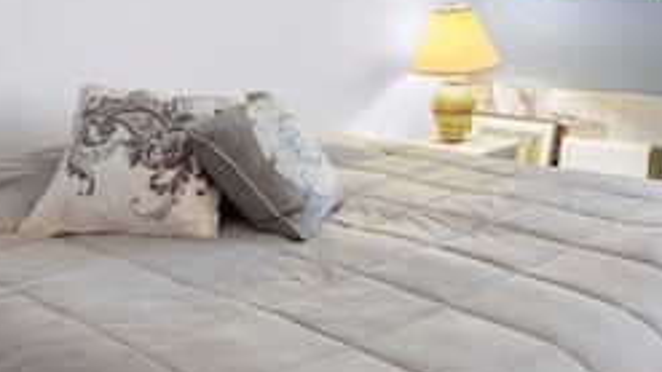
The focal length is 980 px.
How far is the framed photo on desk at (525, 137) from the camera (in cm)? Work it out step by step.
Edge pixels: (472, 134), (557, 144)
Physical size ≈ 37.6 cm
Apparent size = √((557 − 472)² + (144 − 134)²) = 86 px
Depth = focal length × physical size ÷ apparent size = 980 × 37.6 ÷ 86 = 428.5 cm
